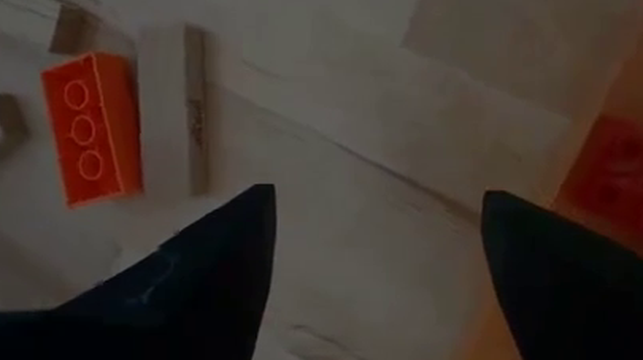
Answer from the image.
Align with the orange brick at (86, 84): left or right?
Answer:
left
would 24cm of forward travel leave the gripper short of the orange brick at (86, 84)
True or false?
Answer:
false
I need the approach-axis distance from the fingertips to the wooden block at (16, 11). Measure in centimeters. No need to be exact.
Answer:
15cm
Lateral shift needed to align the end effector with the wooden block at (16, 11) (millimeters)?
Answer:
left 166mm
